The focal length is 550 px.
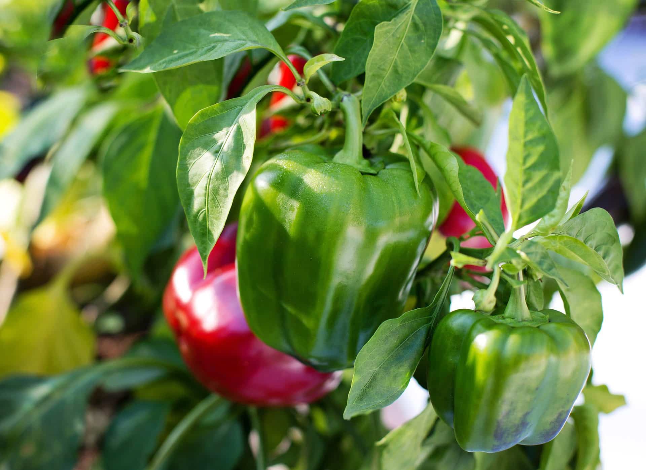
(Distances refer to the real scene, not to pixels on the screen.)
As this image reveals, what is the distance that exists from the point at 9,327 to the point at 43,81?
39 centimetres

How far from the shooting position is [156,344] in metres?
0.73

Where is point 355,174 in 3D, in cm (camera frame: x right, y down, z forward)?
(2, -3, 29)

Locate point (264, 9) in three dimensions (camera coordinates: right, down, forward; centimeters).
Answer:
(-6, -25, 61)

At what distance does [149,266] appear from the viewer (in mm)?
761

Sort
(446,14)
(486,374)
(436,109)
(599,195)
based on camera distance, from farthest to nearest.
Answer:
(599,195) > (436,109) > (446,14) > (486,374)

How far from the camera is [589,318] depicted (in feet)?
1.14

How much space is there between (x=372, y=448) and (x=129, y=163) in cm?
35

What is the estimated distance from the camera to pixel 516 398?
26 cm

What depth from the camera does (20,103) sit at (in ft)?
3.82

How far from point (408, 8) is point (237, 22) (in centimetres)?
9

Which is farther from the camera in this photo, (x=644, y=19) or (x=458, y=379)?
(x=644, y=19)

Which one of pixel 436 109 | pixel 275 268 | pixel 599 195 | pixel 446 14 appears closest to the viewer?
pixel 275 268

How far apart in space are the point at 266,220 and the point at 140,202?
28cm

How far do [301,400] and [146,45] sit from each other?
30cm

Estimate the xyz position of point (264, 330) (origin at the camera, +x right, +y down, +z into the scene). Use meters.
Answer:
(-0.04, 0.06, 0.35)

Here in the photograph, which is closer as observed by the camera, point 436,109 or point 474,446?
point 474,446

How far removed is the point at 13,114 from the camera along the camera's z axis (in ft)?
3.49

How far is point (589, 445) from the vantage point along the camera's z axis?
40 cm

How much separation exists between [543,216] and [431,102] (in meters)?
0.26

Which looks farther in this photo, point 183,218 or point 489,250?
point 183,218

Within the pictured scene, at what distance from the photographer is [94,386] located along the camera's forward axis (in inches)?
25.6

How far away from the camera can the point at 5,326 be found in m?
0.79
